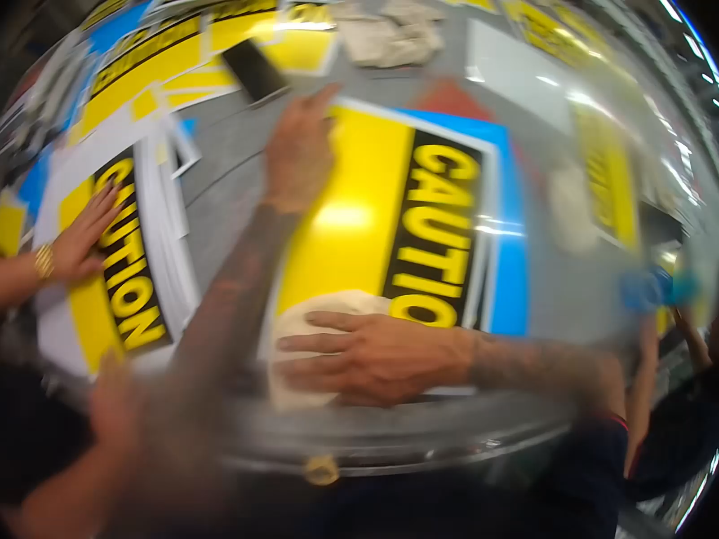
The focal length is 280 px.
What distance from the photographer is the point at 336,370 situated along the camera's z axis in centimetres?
27.4

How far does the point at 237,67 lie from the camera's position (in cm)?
52.8

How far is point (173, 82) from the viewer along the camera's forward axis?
0.303 metres

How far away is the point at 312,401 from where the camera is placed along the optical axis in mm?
282

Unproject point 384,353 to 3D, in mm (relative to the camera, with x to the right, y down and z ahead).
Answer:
(24, 81, 258)

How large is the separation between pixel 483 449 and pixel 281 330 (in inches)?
12.80

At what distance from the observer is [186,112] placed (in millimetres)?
306

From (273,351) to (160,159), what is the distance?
1.047ft

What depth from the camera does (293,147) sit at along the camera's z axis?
268mm

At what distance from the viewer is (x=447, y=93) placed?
1.129 feet

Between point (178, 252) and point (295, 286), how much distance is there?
6.60 inches

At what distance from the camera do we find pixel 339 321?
11.62 inches

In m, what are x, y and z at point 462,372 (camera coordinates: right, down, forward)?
(0.105, 0.102, 0.251)

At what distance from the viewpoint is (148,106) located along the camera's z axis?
29.3 cm

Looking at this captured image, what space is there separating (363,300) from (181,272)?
23.5cm

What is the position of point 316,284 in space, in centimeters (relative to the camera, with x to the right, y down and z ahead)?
(-4.9, 1.7, 31.3)

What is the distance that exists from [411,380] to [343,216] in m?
0.195
